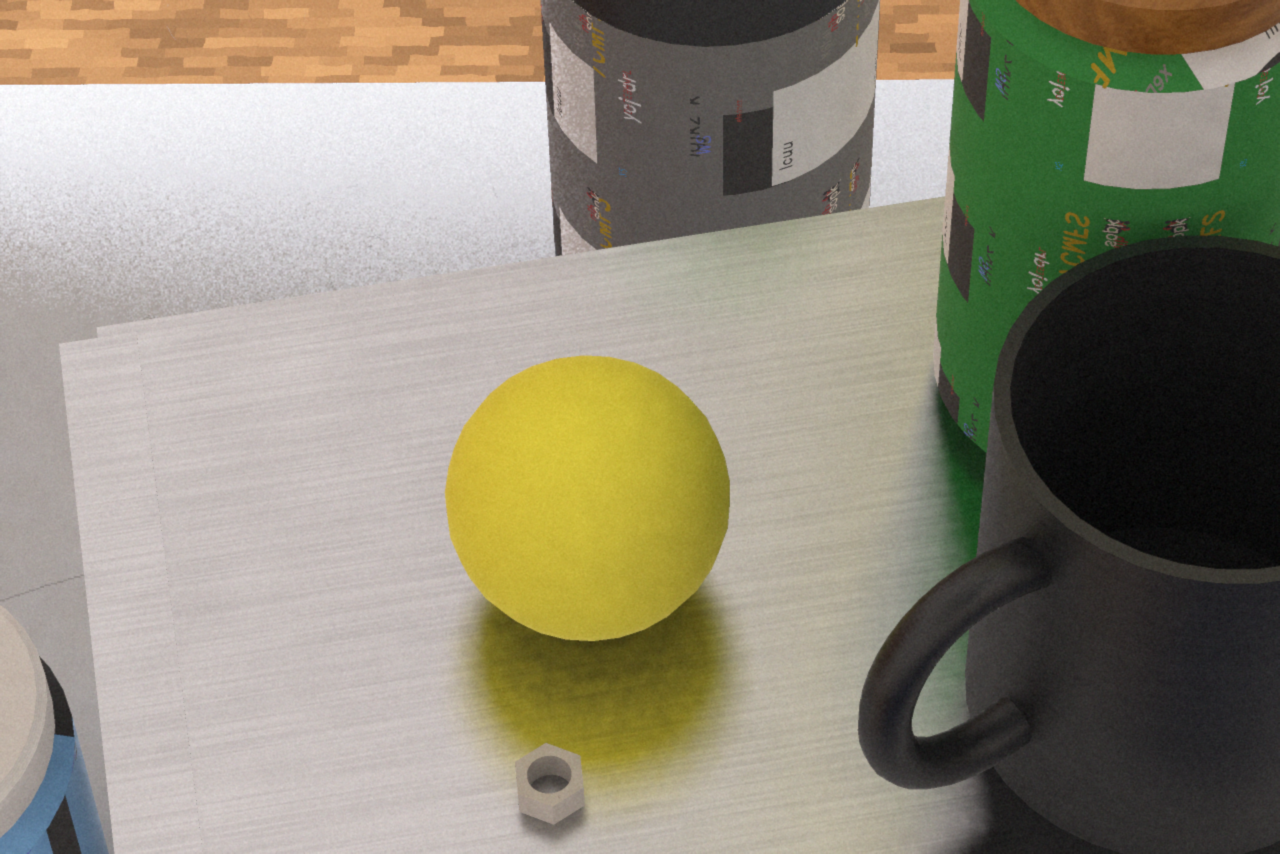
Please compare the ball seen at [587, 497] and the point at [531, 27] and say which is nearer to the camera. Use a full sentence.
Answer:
Between the ball seen at [587, 497] and the point at [531, 27], the lens is nearest to the ball seen at [587, 497].
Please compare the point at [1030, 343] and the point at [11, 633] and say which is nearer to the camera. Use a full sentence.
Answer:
Between the point at [1030, 343] and the point at [11, 633], the lens is nearest to the point at [1030, 343].
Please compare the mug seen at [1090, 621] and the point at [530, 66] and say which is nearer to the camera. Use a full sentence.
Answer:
Between the mug seen at [1090, 621] and the point at [530, 66], the lens is nearest to the mug seen at [1090, 621].
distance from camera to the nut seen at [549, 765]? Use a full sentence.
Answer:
The depth of the nut seen at [549, 765] is 66.4cm.
